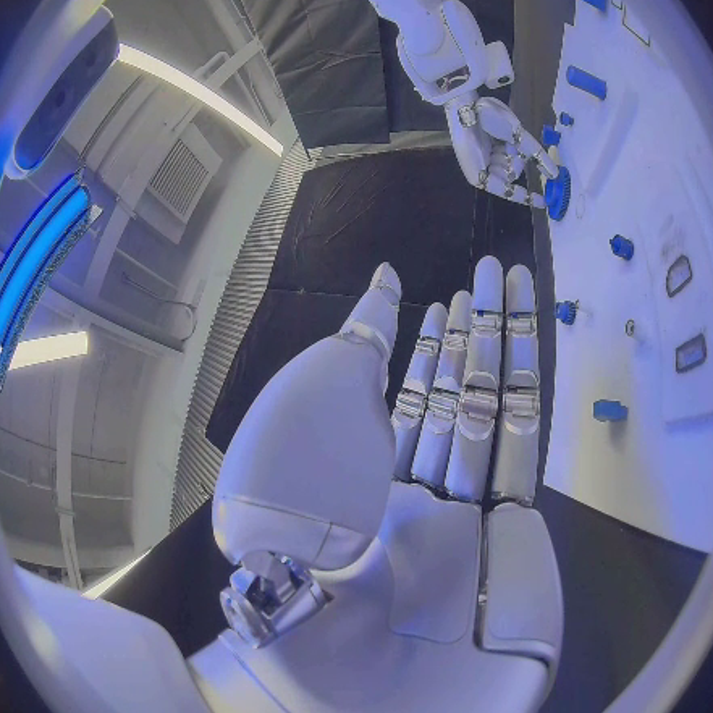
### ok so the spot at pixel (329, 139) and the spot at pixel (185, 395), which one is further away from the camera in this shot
the spot at pixel (185, 395)

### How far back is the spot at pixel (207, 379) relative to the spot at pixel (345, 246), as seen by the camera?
approximately 34 cm

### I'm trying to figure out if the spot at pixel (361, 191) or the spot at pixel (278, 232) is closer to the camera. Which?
the spot at pixel (361, 191)

